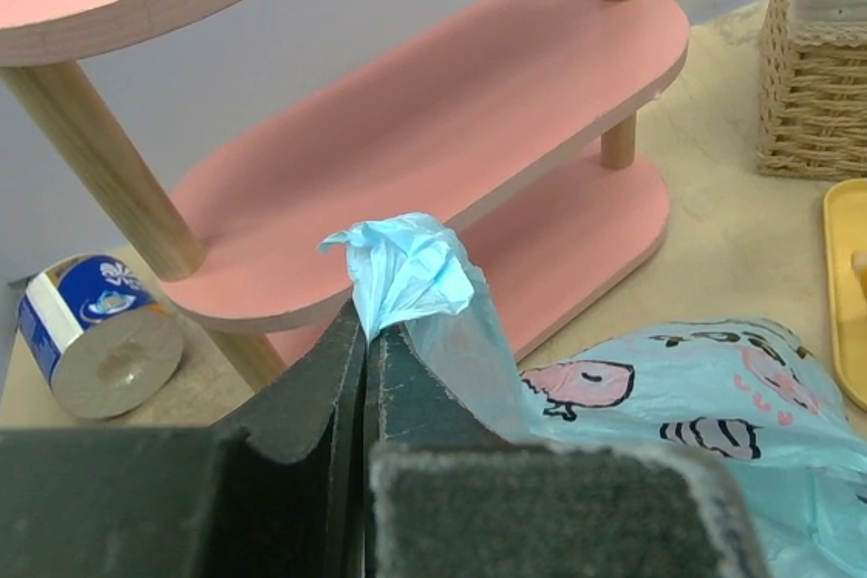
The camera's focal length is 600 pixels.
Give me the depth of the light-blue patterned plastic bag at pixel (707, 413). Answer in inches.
9.4 in
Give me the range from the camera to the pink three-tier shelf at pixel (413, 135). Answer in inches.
14.9 in
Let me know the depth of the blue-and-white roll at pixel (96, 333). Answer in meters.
0.464 m
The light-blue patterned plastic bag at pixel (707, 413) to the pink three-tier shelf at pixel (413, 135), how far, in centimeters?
22.4 cm
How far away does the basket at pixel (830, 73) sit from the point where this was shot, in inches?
18.0 in
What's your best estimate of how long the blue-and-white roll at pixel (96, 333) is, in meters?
0.139 m
